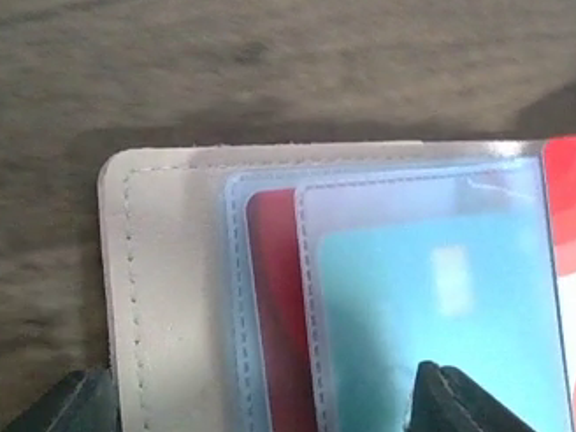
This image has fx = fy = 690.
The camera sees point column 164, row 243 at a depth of 3.9 in.
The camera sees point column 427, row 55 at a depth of 5.2 in.
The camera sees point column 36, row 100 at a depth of 3.8 in.
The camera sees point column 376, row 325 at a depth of 4.3 in.
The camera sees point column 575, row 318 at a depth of 5.3 in.
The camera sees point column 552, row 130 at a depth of 5.9 in.
